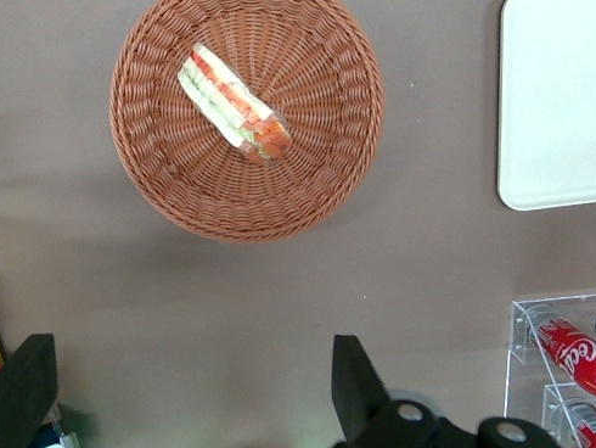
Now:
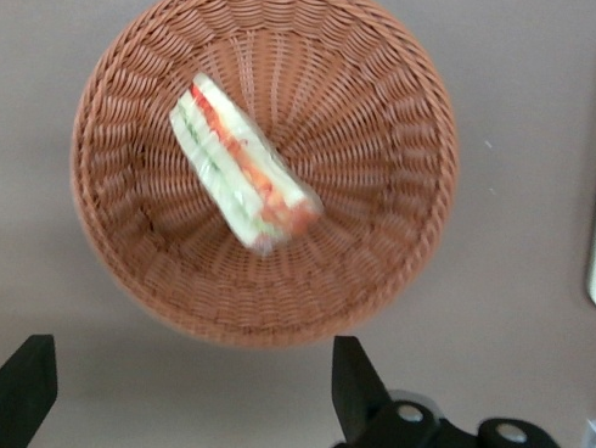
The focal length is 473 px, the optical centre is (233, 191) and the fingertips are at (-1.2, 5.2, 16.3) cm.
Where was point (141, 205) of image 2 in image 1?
[159, 145]
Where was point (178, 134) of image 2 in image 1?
[184, 86]
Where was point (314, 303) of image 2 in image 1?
[291, 210]
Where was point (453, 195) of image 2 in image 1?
[382, 118]
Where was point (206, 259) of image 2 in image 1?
[209, 185]
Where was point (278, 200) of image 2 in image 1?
[255, 116]
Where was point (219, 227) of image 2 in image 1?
[217, 158]
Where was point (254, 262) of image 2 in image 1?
[245, 184]
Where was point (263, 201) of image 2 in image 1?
[245, 118]
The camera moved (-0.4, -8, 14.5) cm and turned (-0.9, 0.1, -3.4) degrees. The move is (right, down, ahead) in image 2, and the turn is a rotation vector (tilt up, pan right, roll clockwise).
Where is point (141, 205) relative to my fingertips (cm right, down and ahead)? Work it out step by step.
Match in image 1: (159, 145)
Lens distortion: small
With the camera's turn undone = (159, 145) rotated by (0.9, -0.1, 3.4) degrees = (161, 133)
Parallax in y = 133 - 205 = -72 px
Pixels from centre = 133 - 191 = -58 px
Depth = (focal length * move down - pixels from centre * move ahead) / parallax = (473 * (-8) - (-58) * 14.5) / (-72) = (-3784 - (-841)) / (-72) = -2943 / (-72) = 40.9 cm
Right of the camera = (x - centre x) * depth / focal length = (141 - 233) * 40.9 / 473 = -8.0 cm
Down from the camera = (y - centre y) * depth / focal length = (205 - 191) * 40.9 / 473 = 1.2 cm
Offset = (right, down, depth) - fingertips = (-8.0, 1.2, 40.9) - (-1.2, 5.2, 16.3) = (-6.8, -4.0, 24.6) cm
Between the fingers? no
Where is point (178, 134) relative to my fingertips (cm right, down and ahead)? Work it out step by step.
Match in image 1: (184, 86)
Lens distortion: small
With the camera's turn undone = (184, 86) rotated by (0.9, -0.1, 3.4) degrees = (190, 75)
Parallax in y = 75 - 134 = -59 px
Pixels from centre = 75 - 191 = -116 px
Depth = (focal length * move down - pixels from centre * move ahead) / parallax = (473 * (-8) - (-116) * 14.5) / (-59) = (-3784 - (-1682)) / (-59) = -2102 / (-59) = 35.6 cm
Right of the camera = (x - centre x) * depth / focal length = (178 - 233) * 35.6 / 473 = -4.1 cm
Down from the camera = (y - centre y) * depth / focal length = (134 - 191) * 35.6 / 473 = -4.3 cm
Offset = (right, down, depth) - fingertips = (-4.1, -4.3, 35.6) - (-1.2, 5.2, 16.3) = (-2.9, -9.5, 19.3) cm
Between the fingers? no
